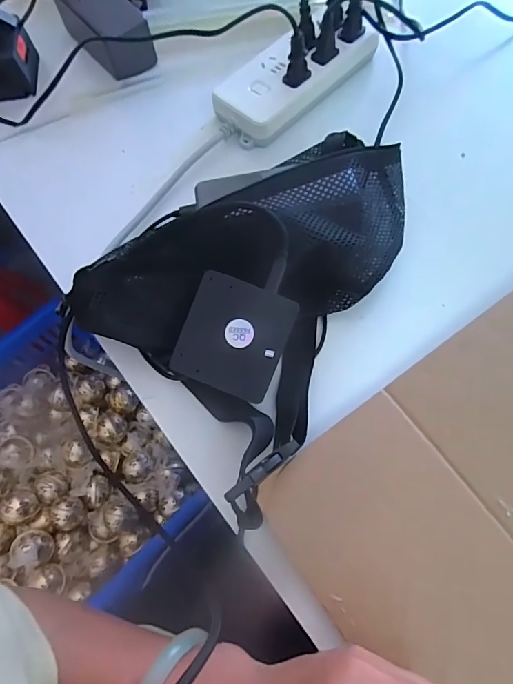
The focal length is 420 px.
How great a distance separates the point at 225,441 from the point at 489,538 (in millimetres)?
196

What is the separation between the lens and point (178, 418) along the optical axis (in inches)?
13.40

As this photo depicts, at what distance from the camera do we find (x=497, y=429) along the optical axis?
1.003 ft

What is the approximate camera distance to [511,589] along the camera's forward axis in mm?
269

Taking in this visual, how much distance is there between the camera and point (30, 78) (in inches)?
18.79

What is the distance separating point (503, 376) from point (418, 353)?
0.06 m

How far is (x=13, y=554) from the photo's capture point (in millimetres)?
671

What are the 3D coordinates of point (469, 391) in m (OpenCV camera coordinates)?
(0.161, 0.037, 0.317)

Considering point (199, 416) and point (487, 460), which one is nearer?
point (487, 460)

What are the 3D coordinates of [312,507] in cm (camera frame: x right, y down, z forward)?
(3.9, 11.6, 29.4)

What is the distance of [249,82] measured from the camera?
1.418 feet

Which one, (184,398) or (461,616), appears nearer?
(461,616)

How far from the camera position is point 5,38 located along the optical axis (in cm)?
47.0

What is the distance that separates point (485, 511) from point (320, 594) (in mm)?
124

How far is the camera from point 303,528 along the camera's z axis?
0.29 meters

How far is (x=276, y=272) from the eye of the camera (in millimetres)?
307

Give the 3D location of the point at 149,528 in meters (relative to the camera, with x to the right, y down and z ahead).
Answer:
(-0.184, 0.323, 0.728)

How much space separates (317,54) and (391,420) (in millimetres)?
373

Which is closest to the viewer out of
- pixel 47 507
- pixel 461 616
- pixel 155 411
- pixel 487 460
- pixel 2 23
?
pixel 461 616

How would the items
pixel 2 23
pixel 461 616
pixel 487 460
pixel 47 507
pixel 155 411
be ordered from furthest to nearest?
pixel 47 507
pixel 2 23
pixel 155 411
pixel 487 460
pixel 461 616

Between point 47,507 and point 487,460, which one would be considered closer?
point 487,460

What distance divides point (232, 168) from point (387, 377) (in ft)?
0.87

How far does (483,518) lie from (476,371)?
10.4cm
